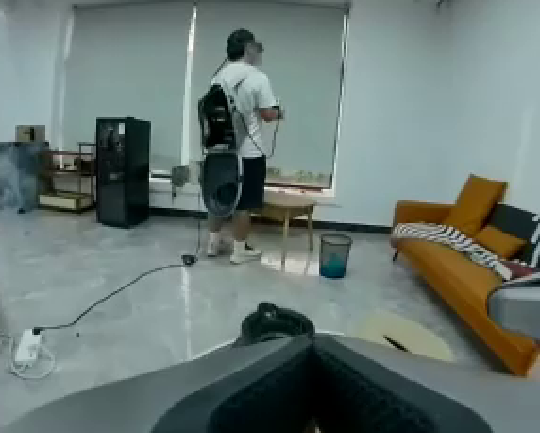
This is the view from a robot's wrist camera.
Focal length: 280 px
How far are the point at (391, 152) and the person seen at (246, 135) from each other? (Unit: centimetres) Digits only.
183.1
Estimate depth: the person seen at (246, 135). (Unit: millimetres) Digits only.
1889
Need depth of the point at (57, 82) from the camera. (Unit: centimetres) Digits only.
305.0
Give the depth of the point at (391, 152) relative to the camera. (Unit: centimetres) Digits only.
291.0
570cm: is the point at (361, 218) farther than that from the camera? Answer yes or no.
no
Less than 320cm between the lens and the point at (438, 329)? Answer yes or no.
yes
